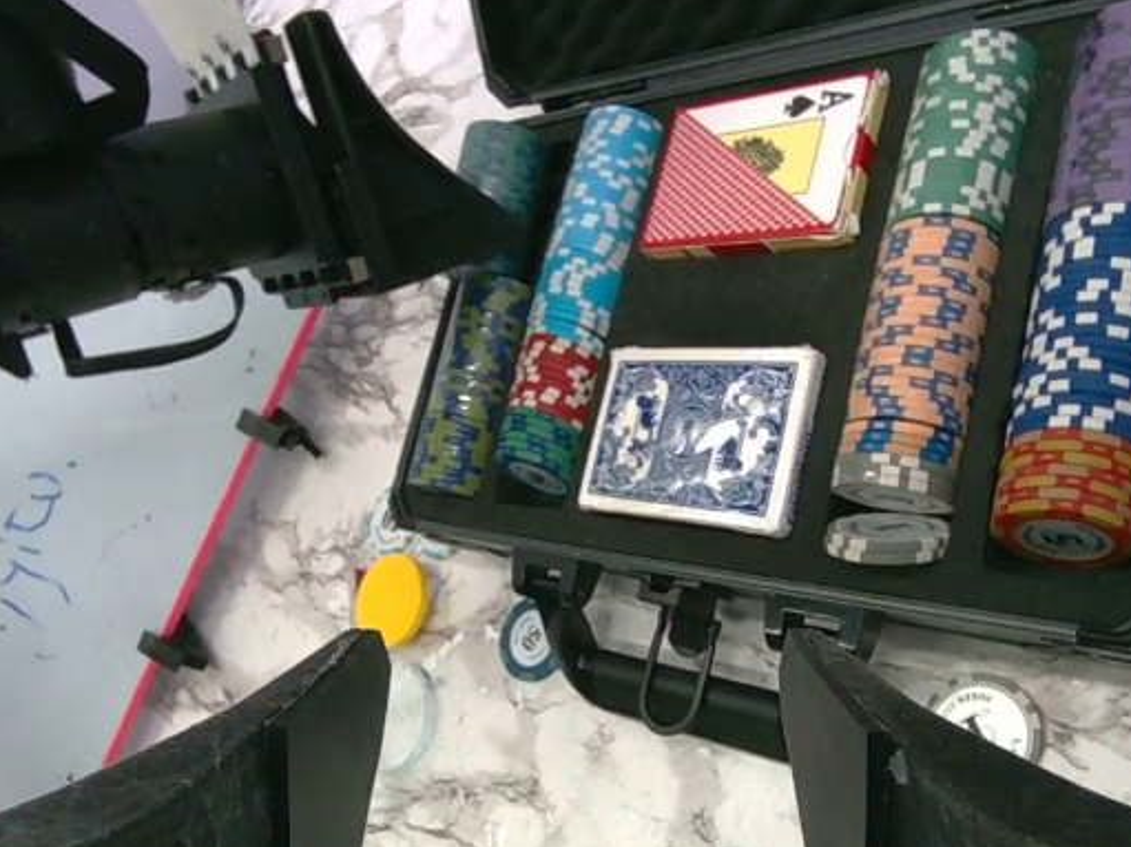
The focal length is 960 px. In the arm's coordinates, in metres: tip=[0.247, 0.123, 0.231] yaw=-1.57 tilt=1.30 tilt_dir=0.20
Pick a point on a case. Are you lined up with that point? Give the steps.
Case: pixel (651, 51)
Going straight down, the gripper lands at: (996, 774)
Offset right in the picture ~ -0.087 m
Offset up in the picture ~ 0.316 m
Picture right, in the arm's axes = (cos(yaw), sin(yaw)) = (cos(-1.57), sin(-1.57)) = (0.001, -1.000)
Picture up, in the arm's axes = (-sin(yaw), cos(yaw)) = (1.000, 0.001)
Move = offset right * picture right + offset up * picture up = -0.087 * (0.001, -1.000) + 0.316 * (1.000, 0.001) = (0.316, 0.087) m
Goal = tip + move = (0.247, 0.123) + (0.316, 0.087) = (0.563, 0.210) m
Distance to move = sqrt(0.316**2 + 0.087**2) = 0.328 m
Lined up (within 0.02 m)? 0.328 >= 0.02, so no
